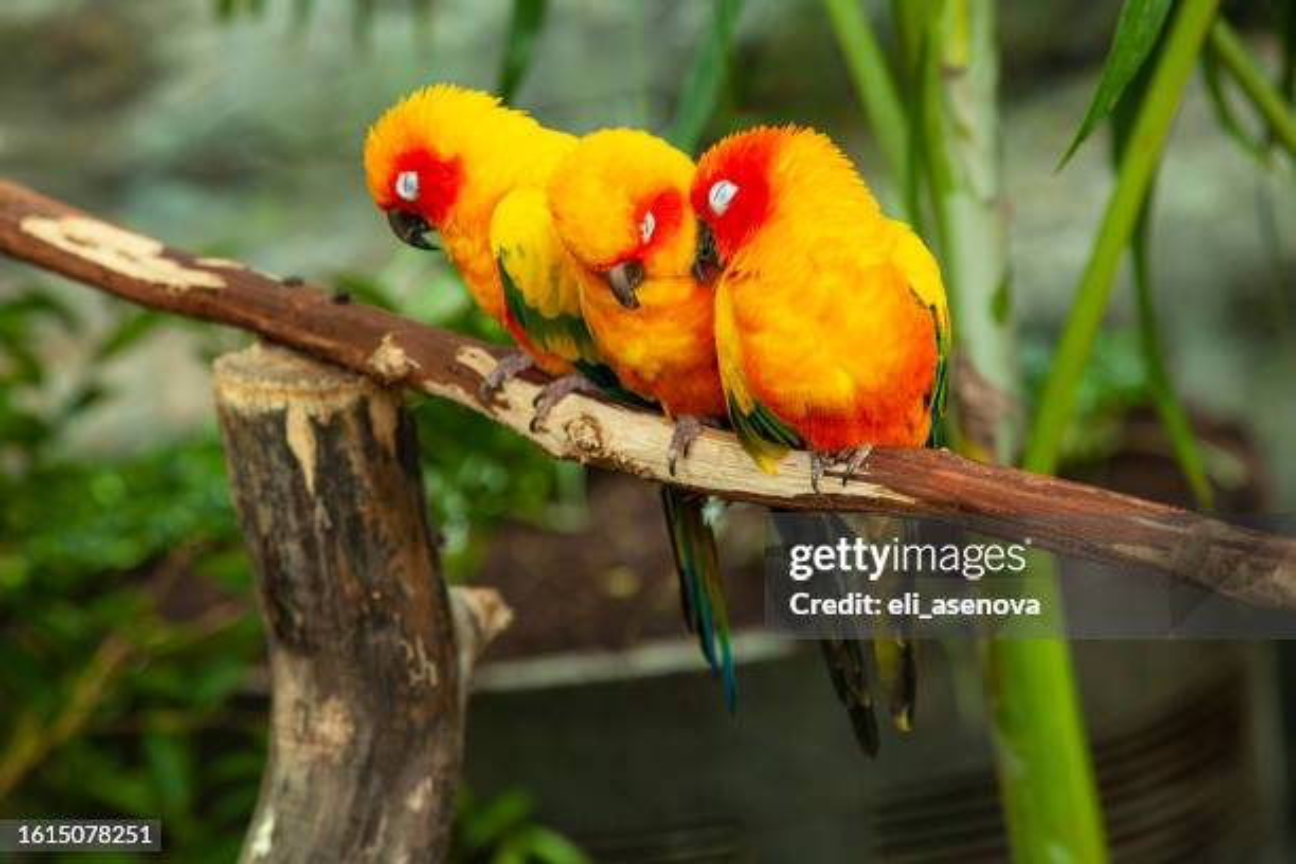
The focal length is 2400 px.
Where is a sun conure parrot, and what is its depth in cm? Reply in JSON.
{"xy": [822, 331], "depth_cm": 102.5}
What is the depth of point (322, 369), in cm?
123.2
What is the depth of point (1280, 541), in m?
0.94
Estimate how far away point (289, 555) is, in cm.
122.9
